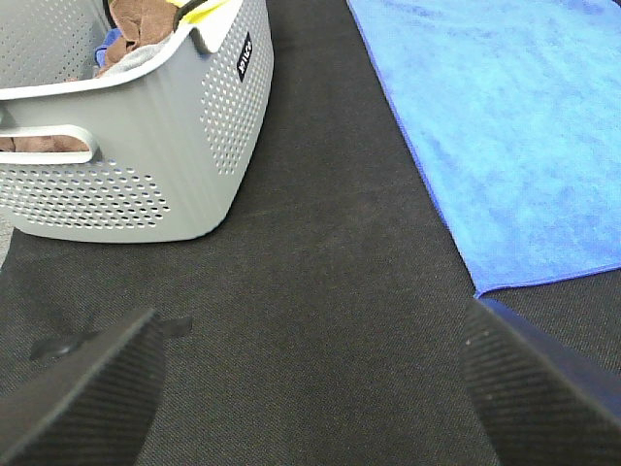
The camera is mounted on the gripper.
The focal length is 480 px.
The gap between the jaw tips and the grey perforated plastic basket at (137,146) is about 0.272 m.
